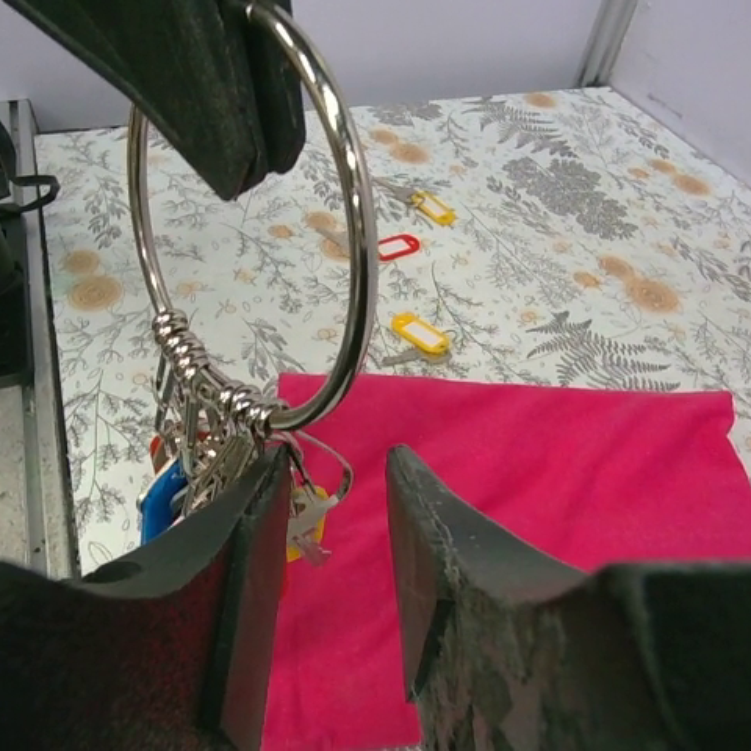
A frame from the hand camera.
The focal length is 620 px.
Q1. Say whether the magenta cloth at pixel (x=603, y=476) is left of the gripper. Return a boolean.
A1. false

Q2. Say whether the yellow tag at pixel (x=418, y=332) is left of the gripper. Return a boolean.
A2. false

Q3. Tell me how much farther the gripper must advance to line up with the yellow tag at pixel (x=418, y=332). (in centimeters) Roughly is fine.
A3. 24cm in the pointing direction.

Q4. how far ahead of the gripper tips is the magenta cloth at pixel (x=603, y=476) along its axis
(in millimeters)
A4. That'd be 111mm.

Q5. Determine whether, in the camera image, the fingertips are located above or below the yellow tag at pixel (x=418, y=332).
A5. The fingertips appear below the yellow tag at pixel (x=418, y=332) in the camera image.

